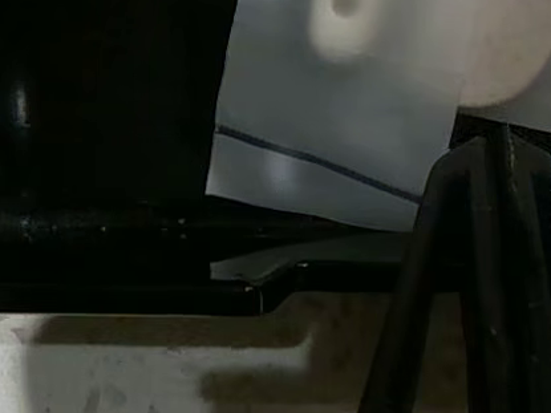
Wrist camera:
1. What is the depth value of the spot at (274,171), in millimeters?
149
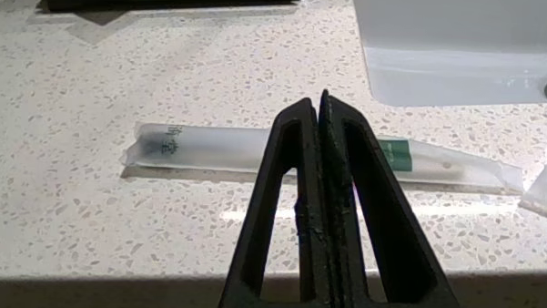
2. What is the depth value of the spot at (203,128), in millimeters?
339
